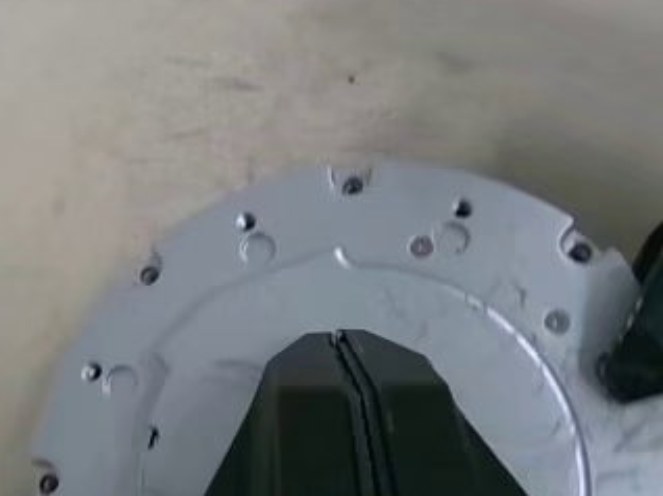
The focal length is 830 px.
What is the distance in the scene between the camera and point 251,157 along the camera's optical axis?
0.173 metres

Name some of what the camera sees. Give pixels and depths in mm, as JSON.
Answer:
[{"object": "lid", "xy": [226, 328], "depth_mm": 113}]

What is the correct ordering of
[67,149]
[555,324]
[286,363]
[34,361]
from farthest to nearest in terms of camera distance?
[67,149], [34,361], [555,324], [286,363]

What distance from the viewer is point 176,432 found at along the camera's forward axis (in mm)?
106

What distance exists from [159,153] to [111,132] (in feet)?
0.041

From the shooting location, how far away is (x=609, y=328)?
11.2 centimetres

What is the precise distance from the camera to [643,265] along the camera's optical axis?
0.132m

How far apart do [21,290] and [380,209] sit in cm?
7.6

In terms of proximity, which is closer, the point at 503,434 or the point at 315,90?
the point at 503,434

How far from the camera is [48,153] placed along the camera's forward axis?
0.174m

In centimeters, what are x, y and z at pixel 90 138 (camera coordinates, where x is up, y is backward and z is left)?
(2.4, -17.6, 5.2)

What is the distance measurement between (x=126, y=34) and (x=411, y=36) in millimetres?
66

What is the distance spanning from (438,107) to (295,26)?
4.0 centimetres

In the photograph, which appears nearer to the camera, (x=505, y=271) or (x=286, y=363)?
(x=286, y=363)

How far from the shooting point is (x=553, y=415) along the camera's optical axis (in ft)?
0.350

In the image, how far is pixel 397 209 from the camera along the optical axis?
4.81 inches

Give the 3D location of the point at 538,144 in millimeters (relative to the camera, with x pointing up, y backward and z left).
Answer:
(21, -174, -42)

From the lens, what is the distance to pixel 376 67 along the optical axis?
18.5 cm
